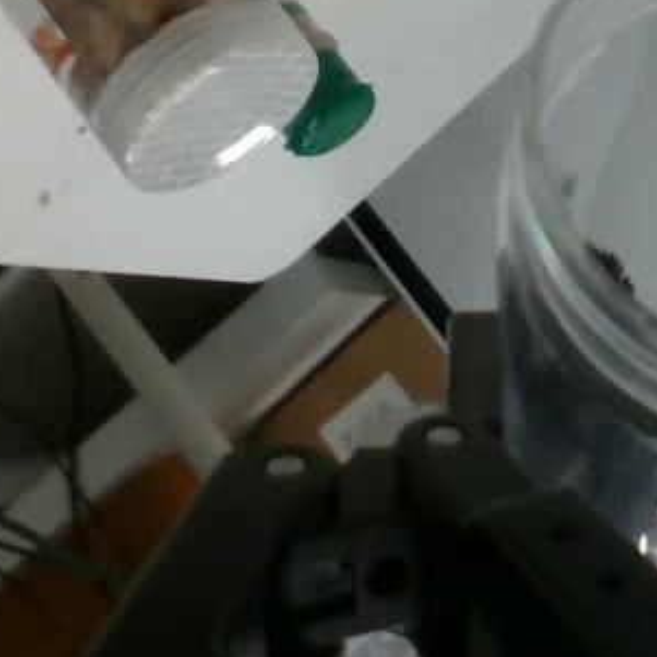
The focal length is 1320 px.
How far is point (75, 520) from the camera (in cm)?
130.4
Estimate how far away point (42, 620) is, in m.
1.346
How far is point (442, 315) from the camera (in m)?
0.980
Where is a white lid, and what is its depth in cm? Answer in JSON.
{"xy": [197, 99], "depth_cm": 36.3}
